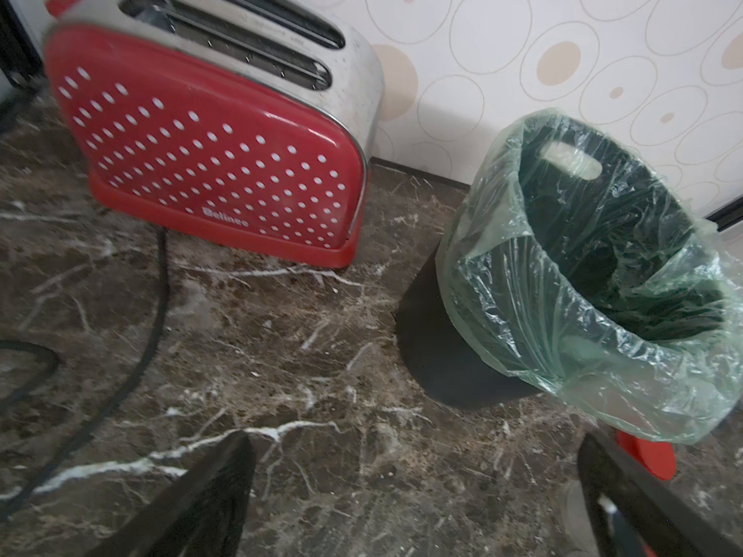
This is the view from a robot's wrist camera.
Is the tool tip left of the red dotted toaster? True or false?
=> False
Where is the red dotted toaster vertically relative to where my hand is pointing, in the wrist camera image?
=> 2.0 inches up
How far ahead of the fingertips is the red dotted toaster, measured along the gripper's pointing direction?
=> 8.5 inches
